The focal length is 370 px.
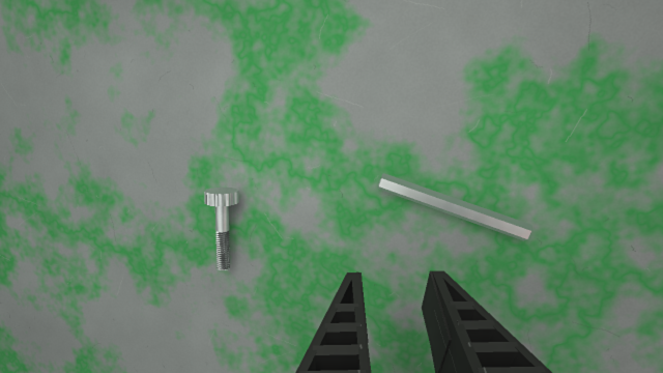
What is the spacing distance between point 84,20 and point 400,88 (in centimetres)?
14.9

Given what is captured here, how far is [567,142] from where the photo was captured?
12.9 centimetres

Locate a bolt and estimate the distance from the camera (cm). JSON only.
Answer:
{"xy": [222, 204], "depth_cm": 15.3}

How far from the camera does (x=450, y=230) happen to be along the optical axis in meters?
0.145

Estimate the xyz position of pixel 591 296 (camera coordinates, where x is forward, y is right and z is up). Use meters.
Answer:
(0.137, 0.097, -0.041)

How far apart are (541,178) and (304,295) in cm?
10.9

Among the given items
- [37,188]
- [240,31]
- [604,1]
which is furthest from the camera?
[37,188]

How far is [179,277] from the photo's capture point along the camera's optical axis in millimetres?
182

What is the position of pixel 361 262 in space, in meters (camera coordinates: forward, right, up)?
(0.157, 0.013, -0.033)

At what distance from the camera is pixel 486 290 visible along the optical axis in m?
0.146

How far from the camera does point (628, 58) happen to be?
0.395 ft

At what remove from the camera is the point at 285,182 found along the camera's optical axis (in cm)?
15.9

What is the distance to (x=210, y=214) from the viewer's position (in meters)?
0.171

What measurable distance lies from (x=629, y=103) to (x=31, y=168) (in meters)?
0.269

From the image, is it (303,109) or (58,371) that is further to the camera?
(58,371)

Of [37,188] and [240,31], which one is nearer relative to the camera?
[240,31]

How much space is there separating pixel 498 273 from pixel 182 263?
144mm

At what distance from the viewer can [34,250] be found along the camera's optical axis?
0.204m
